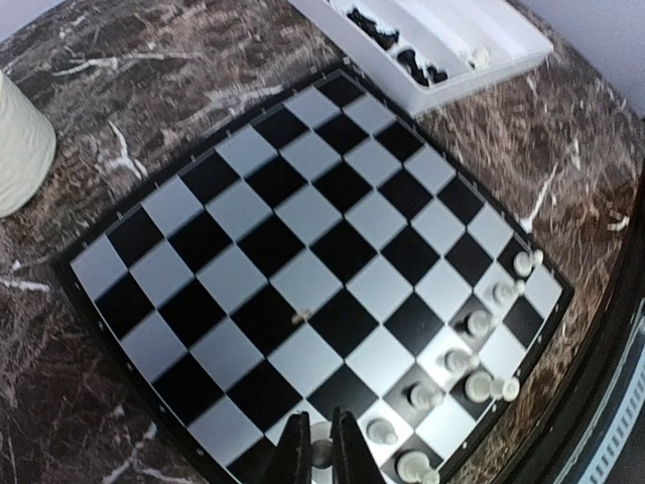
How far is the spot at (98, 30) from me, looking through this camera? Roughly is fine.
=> 0.28 m.
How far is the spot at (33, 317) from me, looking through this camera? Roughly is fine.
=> 0.19 m.
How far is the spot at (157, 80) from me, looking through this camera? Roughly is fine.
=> 0.26 m.
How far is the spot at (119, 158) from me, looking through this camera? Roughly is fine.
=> 0.24 m.
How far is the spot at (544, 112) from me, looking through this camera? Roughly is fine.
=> 0.31 m.
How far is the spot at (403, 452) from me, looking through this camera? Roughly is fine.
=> 0.18 m.
